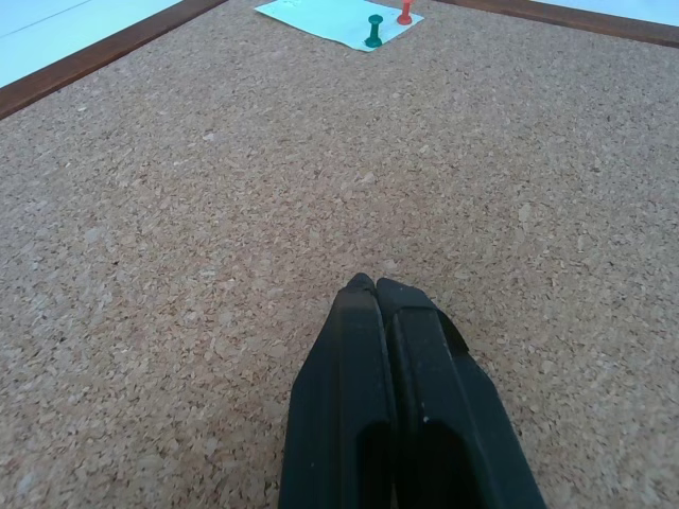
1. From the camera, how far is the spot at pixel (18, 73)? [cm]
18.6 cm
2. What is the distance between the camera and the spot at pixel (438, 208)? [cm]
12.7 cm
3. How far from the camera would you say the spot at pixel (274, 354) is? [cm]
9.8 cm
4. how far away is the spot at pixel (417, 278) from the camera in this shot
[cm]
11.1 cm
